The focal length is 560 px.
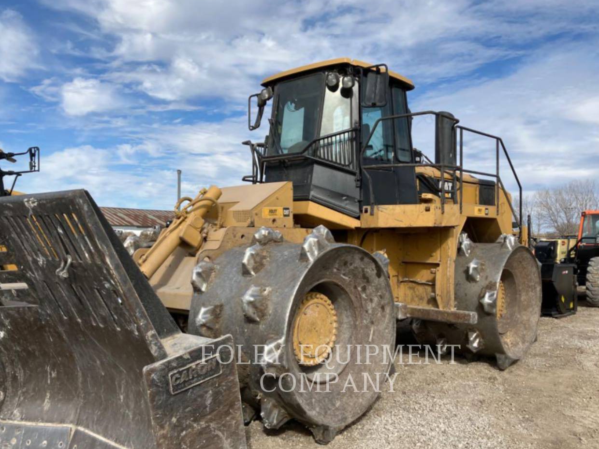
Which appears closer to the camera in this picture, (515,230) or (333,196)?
(333,196)

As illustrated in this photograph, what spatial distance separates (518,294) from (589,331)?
2831mm

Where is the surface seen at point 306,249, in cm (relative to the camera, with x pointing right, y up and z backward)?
(5, -16, -353)

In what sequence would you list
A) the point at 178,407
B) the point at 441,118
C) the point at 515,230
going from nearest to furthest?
the point at 178,407
the point at 441,118
the point at 515,230

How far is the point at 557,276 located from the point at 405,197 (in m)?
5.20

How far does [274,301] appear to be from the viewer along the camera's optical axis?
3.37 meters

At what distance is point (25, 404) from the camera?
363 cm

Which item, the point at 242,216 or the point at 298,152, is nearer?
the point at 242,216

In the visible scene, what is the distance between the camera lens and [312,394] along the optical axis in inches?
145

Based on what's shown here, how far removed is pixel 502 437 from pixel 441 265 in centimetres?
193

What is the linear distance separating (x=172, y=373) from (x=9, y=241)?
1.17 m

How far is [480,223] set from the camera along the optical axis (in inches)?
260

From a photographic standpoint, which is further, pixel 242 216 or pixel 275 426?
pixel 242 216

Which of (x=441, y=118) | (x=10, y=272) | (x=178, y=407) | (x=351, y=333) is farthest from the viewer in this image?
(x=441, y=118)

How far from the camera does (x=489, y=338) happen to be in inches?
214

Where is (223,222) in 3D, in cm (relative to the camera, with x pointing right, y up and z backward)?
(-62, 2, -458)

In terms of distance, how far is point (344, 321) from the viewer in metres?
4.23

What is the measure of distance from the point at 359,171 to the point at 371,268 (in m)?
1.46

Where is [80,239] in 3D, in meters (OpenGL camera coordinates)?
(-0.99, -0.07, -2.56)

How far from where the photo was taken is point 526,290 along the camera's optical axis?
6.34 metres

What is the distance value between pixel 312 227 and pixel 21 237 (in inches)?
111

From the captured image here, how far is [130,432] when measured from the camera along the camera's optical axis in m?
3.03

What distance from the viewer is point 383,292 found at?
4.41 metres
